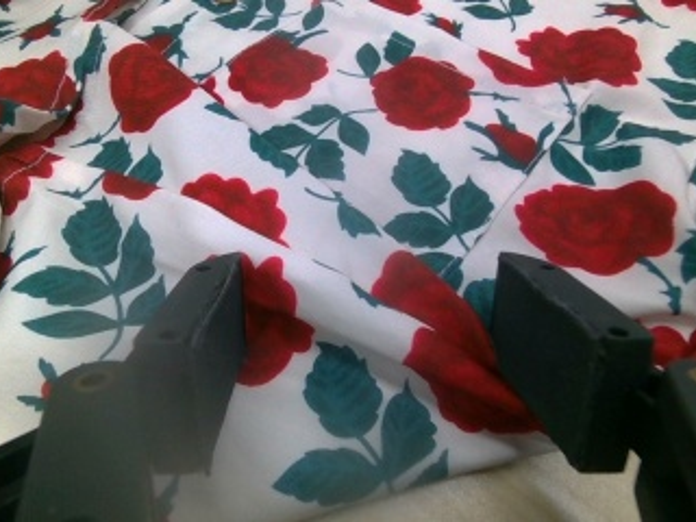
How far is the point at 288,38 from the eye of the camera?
0.537 feet

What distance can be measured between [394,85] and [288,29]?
0.047m

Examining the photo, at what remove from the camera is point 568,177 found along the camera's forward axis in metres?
0.130

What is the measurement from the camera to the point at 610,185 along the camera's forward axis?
0.415 ft

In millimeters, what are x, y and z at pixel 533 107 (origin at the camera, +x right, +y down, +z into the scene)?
(56, -46, 145)

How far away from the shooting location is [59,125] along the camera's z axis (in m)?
0.135

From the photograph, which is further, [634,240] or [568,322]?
[634,240]

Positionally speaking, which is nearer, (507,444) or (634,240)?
(507,444)

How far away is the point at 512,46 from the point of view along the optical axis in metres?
0.162

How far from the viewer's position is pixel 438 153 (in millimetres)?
136

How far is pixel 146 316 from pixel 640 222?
0.116 meters

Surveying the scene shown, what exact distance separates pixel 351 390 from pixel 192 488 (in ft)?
0.104

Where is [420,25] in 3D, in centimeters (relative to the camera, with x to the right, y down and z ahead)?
(2.6, -8.3, 16.8)

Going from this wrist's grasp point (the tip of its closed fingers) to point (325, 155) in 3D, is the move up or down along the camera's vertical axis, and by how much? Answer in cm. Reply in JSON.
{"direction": "up", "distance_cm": 3.7}

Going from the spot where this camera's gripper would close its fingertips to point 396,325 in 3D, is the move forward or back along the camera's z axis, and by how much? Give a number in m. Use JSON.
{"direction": "back", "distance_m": 0.027}

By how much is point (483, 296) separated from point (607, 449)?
3.5 cm

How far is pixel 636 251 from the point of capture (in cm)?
11.5

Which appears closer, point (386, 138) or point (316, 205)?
point (316, 205)

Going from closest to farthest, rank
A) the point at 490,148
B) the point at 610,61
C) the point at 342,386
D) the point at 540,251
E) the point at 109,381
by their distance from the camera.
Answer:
the point at 109,381, the point at 342,386, the point at 540,251, the point at 490,148, the point at 610,61

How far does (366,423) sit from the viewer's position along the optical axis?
0.083 meters

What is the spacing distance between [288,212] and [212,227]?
0.051 ft

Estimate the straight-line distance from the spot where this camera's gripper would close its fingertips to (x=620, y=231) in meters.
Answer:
0.065

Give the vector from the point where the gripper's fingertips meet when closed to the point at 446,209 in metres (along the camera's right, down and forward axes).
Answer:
(0.022, -0.020, 0.013)

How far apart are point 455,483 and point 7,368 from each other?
9.9cm

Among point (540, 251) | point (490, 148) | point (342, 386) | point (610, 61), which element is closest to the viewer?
point (342, 386)

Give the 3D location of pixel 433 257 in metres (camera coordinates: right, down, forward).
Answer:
(0.021, -0.001, 0.118)

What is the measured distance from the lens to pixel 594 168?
0.130 metres
